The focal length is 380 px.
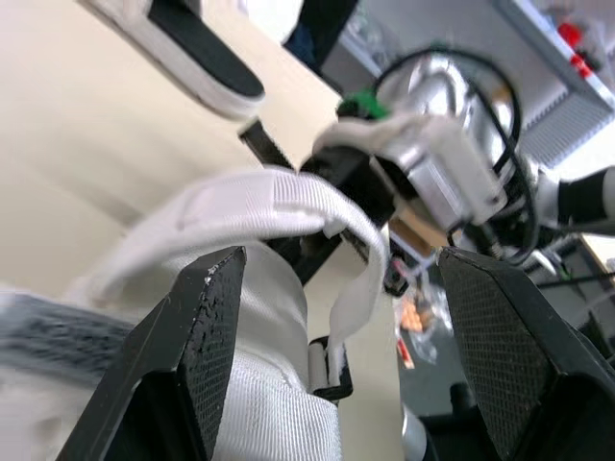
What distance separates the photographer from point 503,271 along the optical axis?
7.6cm

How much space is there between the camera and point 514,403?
0.218ft

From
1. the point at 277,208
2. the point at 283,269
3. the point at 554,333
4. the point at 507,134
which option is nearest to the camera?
the point at 554,333

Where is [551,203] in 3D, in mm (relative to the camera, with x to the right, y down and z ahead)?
(218, -26, 335)

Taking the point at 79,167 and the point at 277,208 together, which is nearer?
the point at 277,208

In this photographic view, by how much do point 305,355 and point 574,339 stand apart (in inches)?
4.01

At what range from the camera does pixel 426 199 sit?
0.142 meters

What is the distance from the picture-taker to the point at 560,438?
61 mm

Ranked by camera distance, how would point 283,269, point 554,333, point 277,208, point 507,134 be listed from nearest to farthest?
1. point 554,333
2. point 277,208
3. point 283,269
4. point 507,134

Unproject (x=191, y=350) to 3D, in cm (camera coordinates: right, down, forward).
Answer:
(-1.9, 2.0, 6.2)

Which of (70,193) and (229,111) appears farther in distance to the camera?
(229,111)

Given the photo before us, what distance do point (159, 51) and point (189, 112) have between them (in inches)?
2.46

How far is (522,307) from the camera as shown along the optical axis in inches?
2.63

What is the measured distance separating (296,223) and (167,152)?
0.597 feet

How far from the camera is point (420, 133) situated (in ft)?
0.456

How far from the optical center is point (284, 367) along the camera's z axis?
12.3cm

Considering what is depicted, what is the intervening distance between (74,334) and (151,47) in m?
0.306

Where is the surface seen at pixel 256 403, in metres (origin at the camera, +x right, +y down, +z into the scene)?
(-0.014, 0.047, 0.101)

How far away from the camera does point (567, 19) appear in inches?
49.57

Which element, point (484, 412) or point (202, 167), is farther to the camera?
point (202, 167)

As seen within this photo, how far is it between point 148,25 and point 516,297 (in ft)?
1.135

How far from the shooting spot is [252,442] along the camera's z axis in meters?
0.095

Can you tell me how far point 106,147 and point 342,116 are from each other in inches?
5.57
